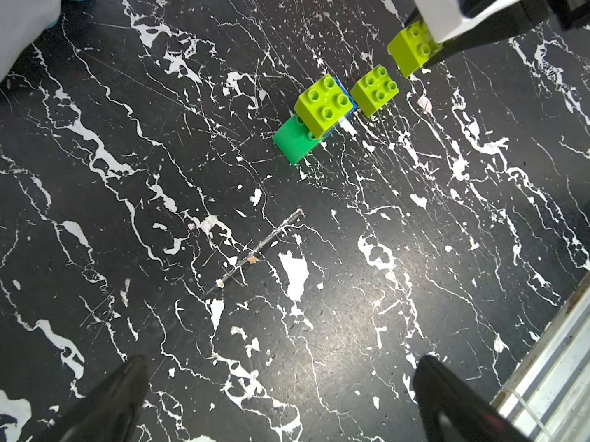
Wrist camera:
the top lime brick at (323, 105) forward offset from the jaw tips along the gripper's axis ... 159 millimetres.
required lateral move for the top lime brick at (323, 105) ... Right.
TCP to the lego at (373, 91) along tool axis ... 196 millimetres.
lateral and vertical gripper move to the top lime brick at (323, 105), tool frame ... Right 30 millimetres, up 64 millimetres.
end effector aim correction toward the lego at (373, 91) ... Right 77 millimetres, up 71 millimetres.
